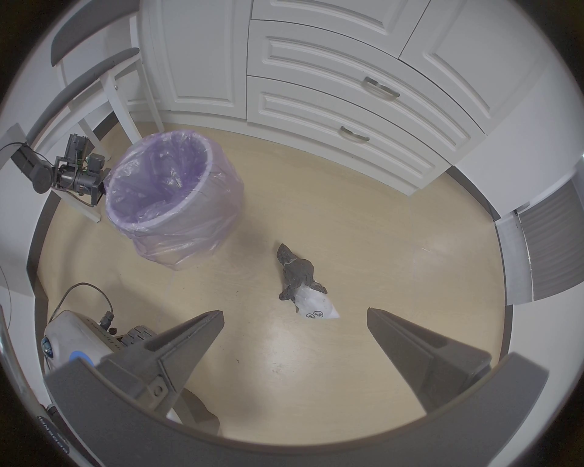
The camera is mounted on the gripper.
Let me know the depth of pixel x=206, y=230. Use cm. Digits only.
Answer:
27.0
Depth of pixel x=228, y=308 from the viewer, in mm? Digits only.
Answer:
375
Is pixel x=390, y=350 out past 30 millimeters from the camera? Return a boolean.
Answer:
true
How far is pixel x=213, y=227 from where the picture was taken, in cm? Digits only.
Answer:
28.4
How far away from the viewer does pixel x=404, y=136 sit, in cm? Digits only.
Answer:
41.2
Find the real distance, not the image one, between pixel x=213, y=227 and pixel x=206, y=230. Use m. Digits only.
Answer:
0.017
